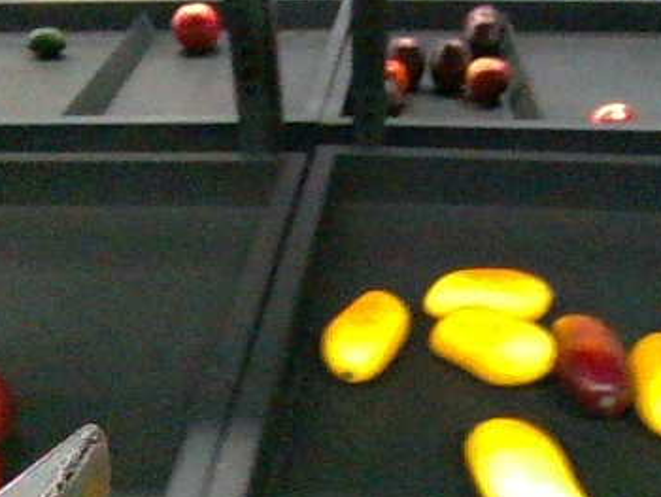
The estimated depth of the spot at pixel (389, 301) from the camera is 75.4cm.
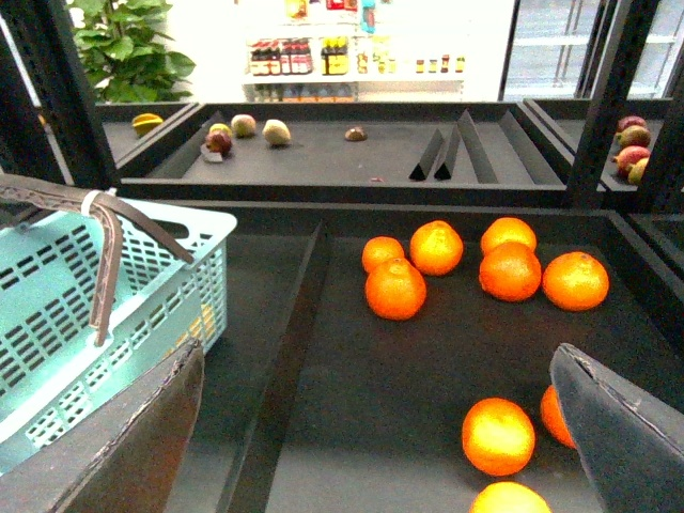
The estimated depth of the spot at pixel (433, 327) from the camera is 68.4cm.
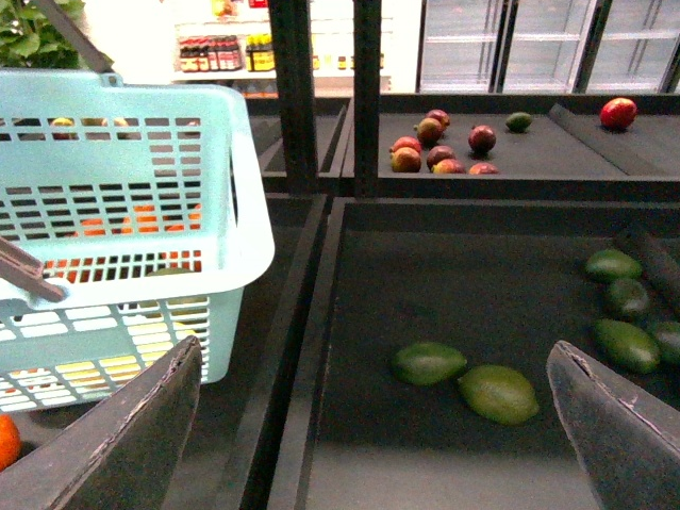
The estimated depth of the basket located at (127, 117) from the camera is 43.1cm.
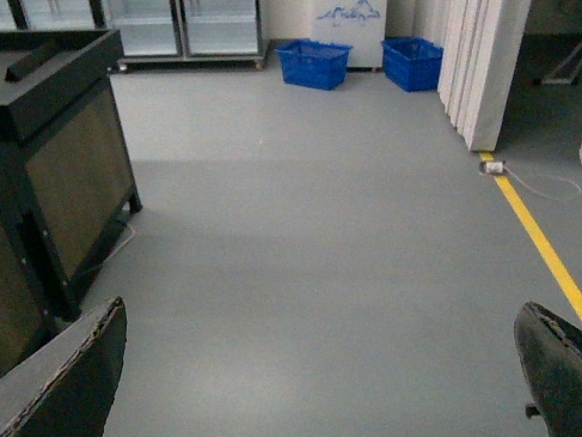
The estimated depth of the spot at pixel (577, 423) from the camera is 8.4cm.
